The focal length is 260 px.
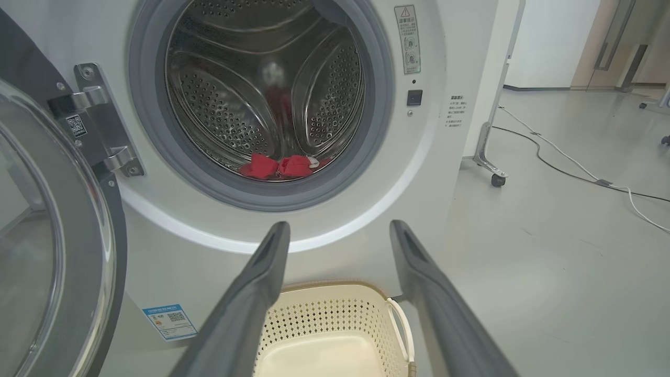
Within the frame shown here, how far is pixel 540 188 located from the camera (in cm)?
97.9

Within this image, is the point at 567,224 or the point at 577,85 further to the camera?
the point at 577,85

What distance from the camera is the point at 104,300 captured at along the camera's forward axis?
0.22m

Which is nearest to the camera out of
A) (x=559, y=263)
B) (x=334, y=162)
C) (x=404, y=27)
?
(x=404, y=27)

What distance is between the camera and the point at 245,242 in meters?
0.41

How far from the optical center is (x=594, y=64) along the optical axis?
243.8 cm

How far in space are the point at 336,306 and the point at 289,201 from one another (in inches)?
8.54

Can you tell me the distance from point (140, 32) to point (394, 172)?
34.9 centimetres

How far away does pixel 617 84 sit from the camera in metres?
2.55

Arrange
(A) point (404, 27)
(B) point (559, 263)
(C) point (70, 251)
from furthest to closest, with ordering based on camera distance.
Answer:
(B) point (559, 263), (A) point (404, 27), (C) point (70, 251)

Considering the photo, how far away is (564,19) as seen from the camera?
2215mm

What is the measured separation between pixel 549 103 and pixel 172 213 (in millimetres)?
2820

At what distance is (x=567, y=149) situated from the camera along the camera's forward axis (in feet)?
4.38

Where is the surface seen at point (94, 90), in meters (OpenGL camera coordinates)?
(-0.250, 0.096, -0.260)

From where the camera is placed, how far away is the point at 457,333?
0.06m

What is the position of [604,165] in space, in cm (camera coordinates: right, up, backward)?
(129.5, 7.7, -117.7)

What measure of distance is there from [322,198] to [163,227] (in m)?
0.22

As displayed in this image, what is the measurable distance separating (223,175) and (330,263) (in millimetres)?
225

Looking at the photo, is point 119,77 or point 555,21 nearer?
point 119,77

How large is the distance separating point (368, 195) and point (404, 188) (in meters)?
0.06

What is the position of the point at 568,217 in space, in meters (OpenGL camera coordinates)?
(0.771, -0.117, -0.822)

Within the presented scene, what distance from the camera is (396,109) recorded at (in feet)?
1.14
